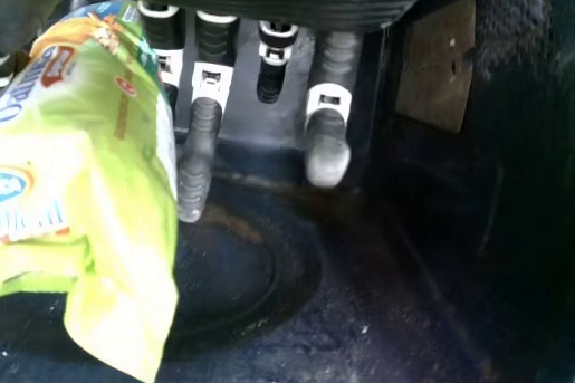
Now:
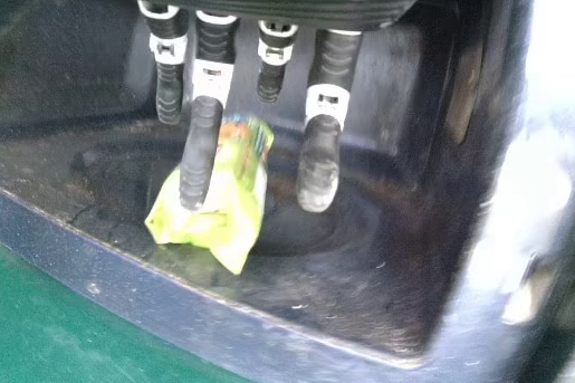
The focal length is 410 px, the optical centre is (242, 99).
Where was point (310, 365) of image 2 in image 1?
out of view
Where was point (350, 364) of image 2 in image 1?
out of view
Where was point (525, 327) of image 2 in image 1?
out of view
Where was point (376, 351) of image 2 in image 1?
out of view
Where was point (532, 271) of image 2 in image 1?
out of view
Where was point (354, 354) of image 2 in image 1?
out of view
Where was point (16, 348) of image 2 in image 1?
out of view
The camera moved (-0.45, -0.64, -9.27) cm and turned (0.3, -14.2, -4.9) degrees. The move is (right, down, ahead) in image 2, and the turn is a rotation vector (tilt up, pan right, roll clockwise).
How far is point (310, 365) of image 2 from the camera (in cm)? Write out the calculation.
Same point in image 1: out of view, so can't triangulate
Estimated depth ≈ 14.3 cm
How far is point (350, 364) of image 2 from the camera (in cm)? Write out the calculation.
Same point in image 1: out of view, so can't triangulate
Estimated depth ≈ 13.7 cm
